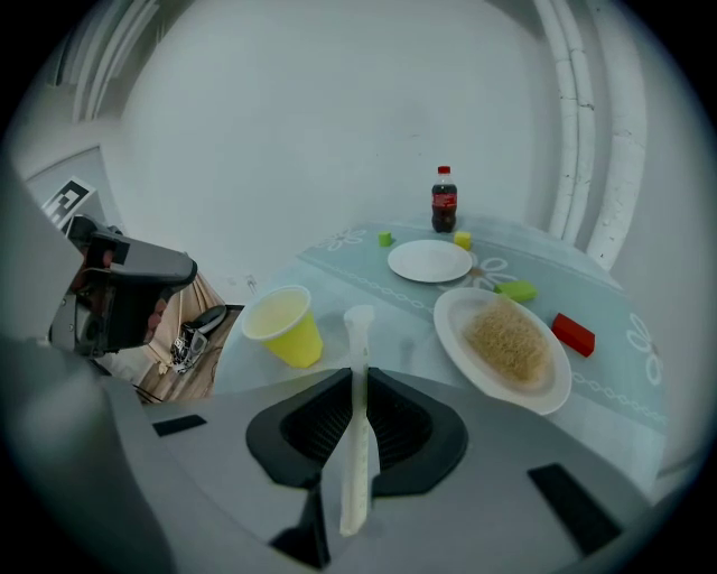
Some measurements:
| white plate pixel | (x=430, y=260) |
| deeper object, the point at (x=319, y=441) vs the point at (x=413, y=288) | point at (x=413, y=288) |
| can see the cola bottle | yep |
